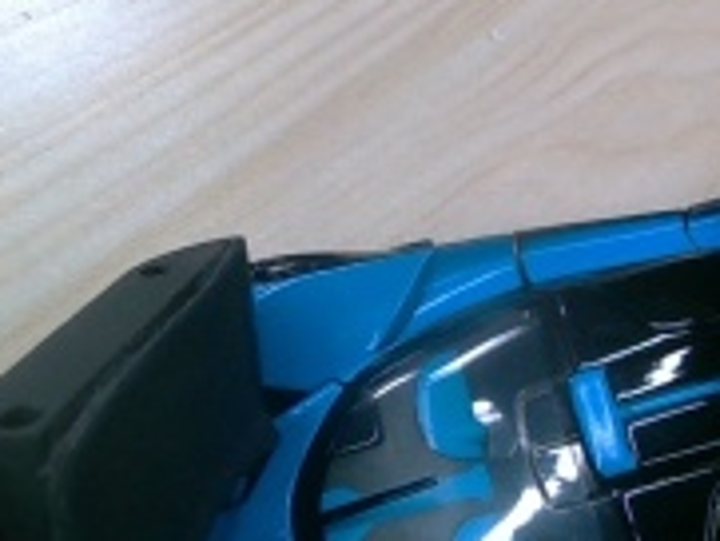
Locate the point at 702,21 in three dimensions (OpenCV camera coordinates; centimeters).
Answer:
(7.0, -5.2, 16.7)

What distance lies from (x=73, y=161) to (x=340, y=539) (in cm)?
9.3

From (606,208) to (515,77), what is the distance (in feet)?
0.111

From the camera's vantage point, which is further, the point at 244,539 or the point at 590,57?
the point at 590,57

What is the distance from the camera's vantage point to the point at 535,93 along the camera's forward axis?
0.522ft

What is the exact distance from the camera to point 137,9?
175 mm

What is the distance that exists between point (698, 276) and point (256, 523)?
0.053 metres

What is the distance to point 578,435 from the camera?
0.085 metres

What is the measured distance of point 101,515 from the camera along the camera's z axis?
0.223ft

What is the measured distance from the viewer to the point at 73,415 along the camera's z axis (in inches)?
2.67

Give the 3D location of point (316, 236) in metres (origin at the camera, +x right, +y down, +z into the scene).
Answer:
(-0.006, -0.006, 0.145)

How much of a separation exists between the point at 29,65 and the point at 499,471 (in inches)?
4.84

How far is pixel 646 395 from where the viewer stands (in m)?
0.085

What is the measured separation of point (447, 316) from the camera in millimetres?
96

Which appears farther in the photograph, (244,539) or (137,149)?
(137,149)

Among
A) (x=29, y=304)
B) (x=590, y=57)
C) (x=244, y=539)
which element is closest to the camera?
(x=244, y=539)

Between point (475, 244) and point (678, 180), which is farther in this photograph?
point (678, 180)

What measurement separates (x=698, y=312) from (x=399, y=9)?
0.105m

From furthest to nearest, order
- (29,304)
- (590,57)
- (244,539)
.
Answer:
(590,57), (29,304), (244,539)

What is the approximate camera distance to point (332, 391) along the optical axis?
0.095 meters

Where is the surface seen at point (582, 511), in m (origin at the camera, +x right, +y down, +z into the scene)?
(0.022, 0.023, 0.082)

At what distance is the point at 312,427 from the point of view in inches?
3.67
